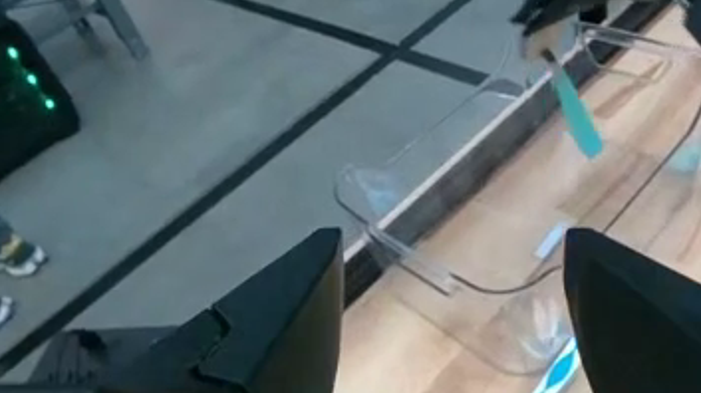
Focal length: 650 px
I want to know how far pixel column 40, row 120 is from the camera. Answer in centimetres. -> Depth: 258.4 centimeters.
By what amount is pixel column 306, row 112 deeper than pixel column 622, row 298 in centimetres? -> Pixel column 306, row 112 sits 217.8 centimeters further back.
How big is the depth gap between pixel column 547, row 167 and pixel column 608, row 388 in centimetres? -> Around 46.2 centimeters deeper.
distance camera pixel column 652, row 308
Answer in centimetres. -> Approximately 7.5 centimeters.
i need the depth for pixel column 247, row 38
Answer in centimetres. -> About 280.3 centimeters from the camera.
